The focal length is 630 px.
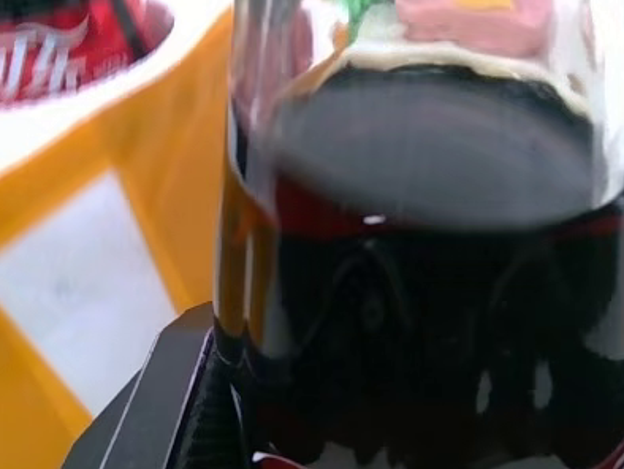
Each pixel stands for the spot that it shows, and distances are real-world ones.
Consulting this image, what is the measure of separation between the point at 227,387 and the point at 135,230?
80 millimetres

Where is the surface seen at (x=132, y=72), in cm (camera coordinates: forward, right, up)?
(13.5, -3.8, 3.4)

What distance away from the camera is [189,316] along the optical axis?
7.8 centimetres

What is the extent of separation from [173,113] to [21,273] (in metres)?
0.046

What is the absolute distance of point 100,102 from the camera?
12.6cm

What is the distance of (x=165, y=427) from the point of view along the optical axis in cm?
6.2

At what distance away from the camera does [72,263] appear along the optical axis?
0.133 metres

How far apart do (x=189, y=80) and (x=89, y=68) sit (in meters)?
0.023

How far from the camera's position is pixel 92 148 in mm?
126

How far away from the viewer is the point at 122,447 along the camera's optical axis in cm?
6.0

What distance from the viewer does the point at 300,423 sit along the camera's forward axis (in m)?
0.060

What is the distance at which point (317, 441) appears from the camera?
6.0 cm

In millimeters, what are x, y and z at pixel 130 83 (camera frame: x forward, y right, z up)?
(131, -37, 31)

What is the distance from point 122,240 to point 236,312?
8.5 cm
